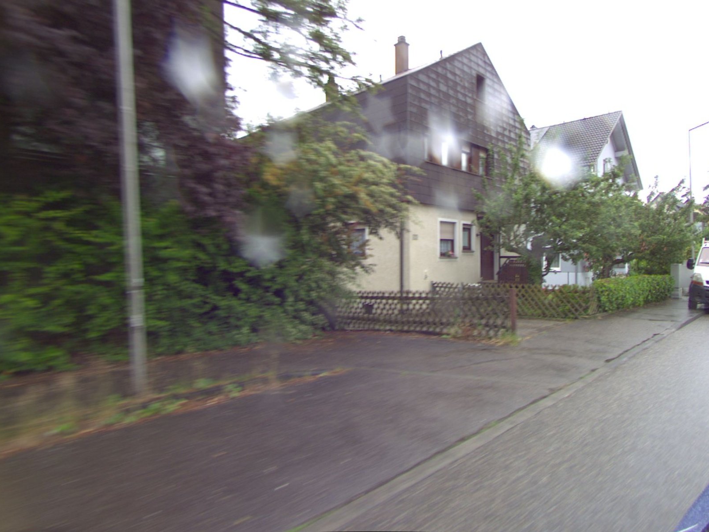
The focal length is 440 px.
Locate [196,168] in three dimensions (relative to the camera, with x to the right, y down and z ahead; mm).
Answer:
(-1895, -1126, 5366)

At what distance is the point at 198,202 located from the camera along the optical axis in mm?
5722

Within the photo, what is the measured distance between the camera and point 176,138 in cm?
520

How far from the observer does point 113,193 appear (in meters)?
6.54

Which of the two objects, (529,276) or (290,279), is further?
(529,276)

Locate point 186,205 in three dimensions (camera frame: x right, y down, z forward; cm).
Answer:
(-219, -76, 586)

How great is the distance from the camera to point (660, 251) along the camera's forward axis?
17.5m

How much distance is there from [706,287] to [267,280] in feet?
43.3

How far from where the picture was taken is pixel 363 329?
10273mm

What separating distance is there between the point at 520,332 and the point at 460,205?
7.23 m

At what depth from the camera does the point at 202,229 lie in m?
5.69

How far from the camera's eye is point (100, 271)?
19.1 ft

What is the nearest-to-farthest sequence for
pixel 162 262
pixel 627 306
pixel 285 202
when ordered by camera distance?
pixel 162 262 → pixel 285 202 → pixel 627 306

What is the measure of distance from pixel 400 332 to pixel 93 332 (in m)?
5.56

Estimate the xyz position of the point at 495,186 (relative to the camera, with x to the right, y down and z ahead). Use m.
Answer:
(5.47, -2.95, 16.75)

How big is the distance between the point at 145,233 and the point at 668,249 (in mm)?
18845

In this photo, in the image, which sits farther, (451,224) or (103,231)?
(451,224)

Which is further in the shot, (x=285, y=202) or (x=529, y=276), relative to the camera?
(x=529, y=276)

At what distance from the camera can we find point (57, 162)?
5822 millimetres

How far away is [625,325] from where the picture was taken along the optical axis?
9.60 metres

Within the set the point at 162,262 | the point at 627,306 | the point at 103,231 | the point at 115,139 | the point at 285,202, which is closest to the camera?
the point at 115,139

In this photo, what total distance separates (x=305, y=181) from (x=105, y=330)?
3735 millimetres

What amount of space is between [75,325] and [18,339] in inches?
26.4
